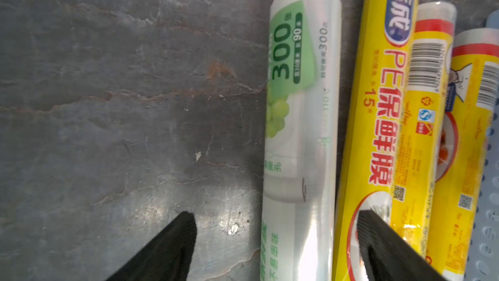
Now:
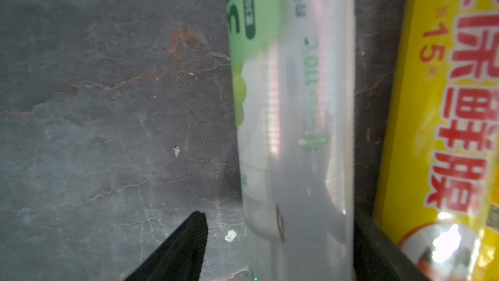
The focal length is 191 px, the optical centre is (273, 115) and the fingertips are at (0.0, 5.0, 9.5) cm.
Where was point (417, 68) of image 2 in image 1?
[362, 109]
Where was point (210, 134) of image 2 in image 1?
[228, 142]
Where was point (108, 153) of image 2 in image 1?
[130, 155]
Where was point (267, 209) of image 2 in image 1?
[295, 182]
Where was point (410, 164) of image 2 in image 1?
[361, 160]
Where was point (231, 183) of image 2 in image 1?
[239, 183]
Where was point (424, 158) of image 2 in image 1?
[367, 156]
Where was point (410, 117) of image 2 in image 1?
[359, 134]
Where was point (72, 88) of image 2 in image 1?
[107, 94]
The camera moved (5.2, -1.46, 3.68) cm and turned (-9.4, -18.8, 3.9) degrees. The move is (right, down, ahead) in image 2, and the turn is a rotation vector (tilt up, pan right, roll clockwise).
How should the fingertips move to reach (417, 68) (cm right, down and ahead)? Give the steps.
Same point in image 1: (362, 109)
Lens distortion: small
With the camera's turn undone = (362, 109) rotated by (9.4, 18.8, -3.9) degrees = (458, 61)
Shift in x = 458 - 417 = 41 px
Pixels from centre = 458 - 273 = 185 px
Depth = (focal length * move right - pixels from centre * move ahead) / shift = (191 * 5.2 - 185 * 3.68) / 41 = (993.2 - 680.8) / 41 = 312.4 / 41 = 7.6 cm
Right of the camera = (x - centre x) * depth / focal length = (417 - 273) * 7.6 / 191 = 5.7 cm
Down from the camera = (y - centre y) * depth / focal length = (68 - 115) * 7.6 / 191 = -1.9 cm
Offset = (right, down, depth) - fingertips = (5.7, -1.9, 7.6) - (0.0, 5.0, 9.5) = (5.7, -6.9, -1.9) cm
Between the fingers? no
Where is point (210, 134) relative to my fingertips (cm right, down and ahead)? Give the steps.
Same point in image 1: (228, 142)
Lens distortion: small
With the camera's turn undone = (228, 142) rotated by (9.4, 18.8, -3.9) degrees = (293, 111)
Shift in x = 293 - 210 = 83 px
Pixels from centre = 293 - 273 = 20 px
Depth = (focal length * move right - pixels from centre * move ahead) / shift = (191 * 5.2 - 20 * 3.68) / 83 = (993.2 - 73.6) / 83 = 919.6 / 83 = 11.1 cm
Right of the camera = (x - centre x) * depth / focal length = (210 - 273) * 11.1 / 191 = -3.7 cm
Down from the camera = (y - centre y) * depth / focal length = (134 - 115) * 11.1 / 191 = 1.1 cm
Offset = (right, down, depth) - fingertips = (-3.7, 1.1, 11.1) - (0.0, 5.0, 9.5) = (-3.7, -3.9, 1.6) cm
Between the fingers? no
